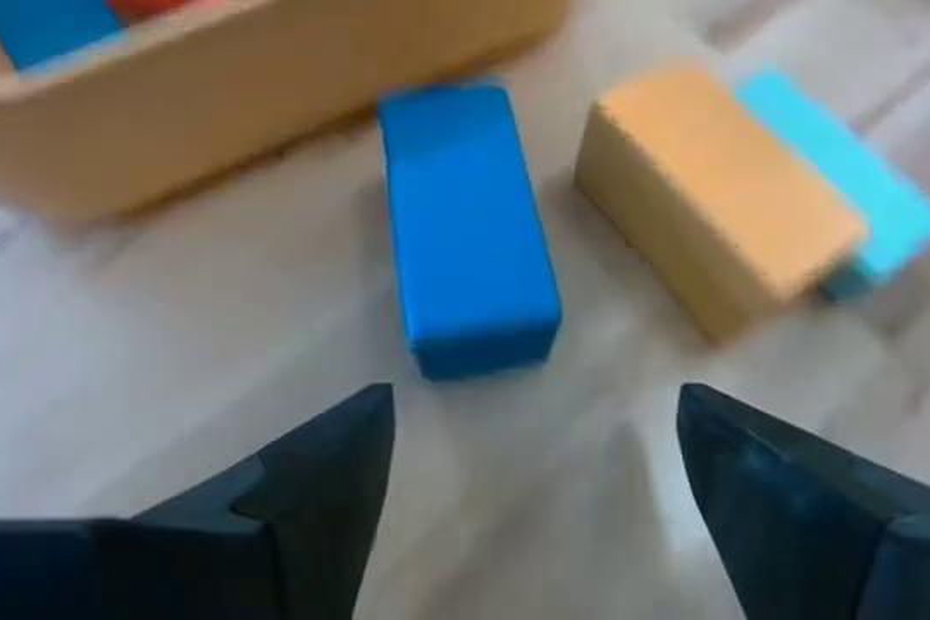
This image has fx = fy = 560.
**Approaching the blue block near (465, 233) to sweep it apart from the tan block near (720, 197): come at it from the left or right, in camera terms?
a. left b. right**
b

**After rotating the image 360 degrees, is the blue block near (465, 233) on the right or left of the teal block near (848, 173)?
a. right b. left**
b

